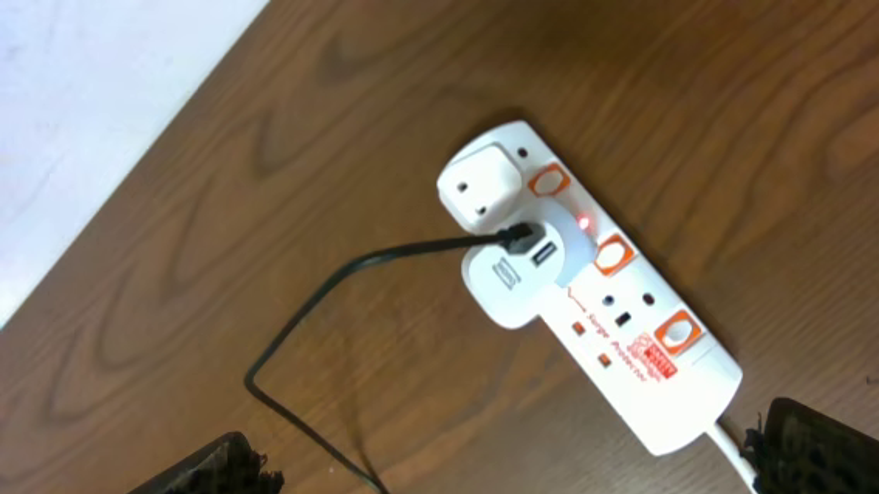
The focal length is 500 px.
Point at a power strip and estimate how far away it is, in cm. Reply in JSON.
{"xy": [579, 279], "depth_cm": 28.3}
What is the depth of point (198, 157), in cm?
40.2
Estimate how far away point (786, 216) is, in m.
0.273
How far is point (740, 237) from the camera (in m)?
0.280
